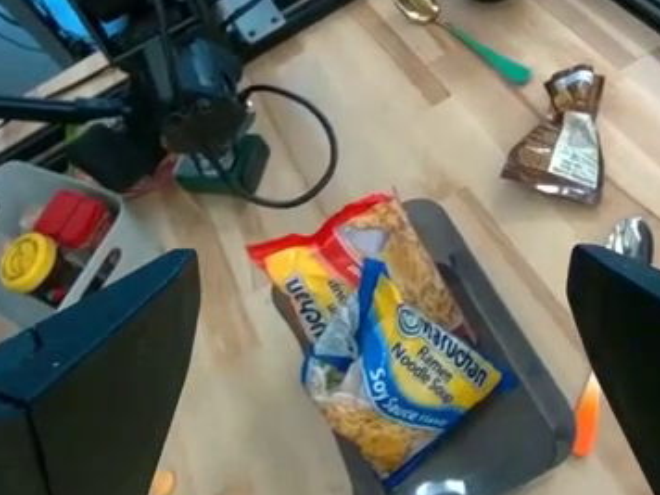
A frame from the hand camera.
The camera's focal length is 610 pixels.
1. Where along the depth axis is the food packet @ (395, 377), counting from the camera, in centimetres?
35.6 cm
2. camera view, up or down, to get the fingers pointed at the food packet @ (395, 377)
Down
